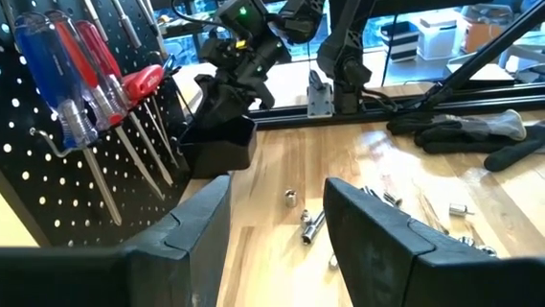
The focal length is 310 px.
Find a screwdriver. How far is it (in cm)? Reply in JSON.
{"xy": [37, 37], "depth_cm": 22.5}
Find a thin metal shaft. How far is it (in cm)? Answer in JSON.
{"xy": [107, 197], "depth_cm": 30.6}
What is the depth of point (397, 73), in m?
2.799
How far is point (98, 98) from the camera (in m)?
0.281
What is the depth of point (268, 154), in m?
0.593
